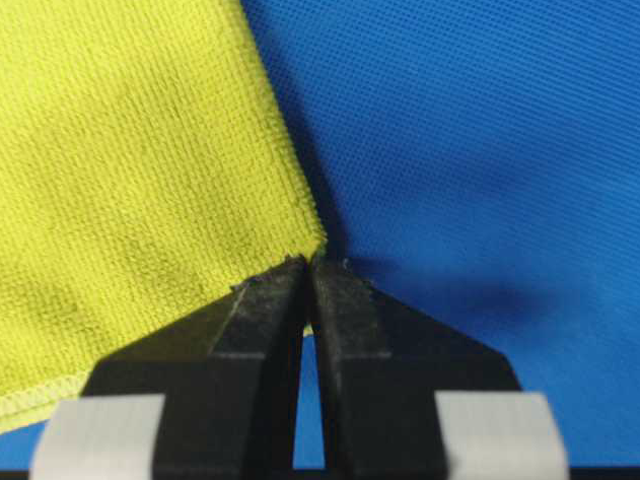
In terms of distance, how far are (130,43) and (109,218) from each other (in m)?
0.042

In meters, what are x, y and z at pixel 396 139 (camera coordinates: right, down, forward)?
(0.019, -0.025, 0.167)

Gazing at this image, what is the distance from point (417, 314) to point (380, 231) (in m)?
0.062

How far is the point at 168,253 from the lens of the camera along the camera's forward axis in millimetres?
159

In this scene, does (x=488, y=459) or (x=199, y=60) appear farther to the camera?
(x=199, y=60)

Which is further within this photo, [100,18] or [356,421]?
[100,18]

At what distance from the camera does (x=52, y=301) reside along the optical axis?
0.162m

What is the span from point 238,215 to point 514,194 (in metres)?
0.070

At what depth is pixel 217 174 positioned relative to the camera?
159 millimetres

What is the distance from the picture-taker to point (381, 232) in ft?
0.559

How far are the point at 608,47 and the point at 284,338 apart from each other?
0.114m

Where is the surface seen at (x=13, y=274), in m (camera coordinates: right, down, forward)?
(-0.075, 0.009, 0.162)

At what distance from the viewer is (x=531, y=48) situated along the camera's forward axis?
0.534 ft

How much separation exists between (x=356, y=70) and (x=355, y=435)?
0.361 feet

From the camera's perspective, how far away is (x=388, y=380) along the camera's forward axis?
0.270 feet

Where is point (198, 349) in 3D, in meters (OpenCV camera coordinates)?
(-0.016, 0.015, 0.089)

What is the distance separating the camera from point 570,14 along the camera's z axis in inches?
6.34

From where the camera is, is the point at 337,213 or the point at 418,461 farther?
the point at 337,213

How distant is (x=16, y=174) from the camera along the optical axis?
162 mm

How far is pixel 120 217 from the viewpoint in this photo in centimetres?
16.0
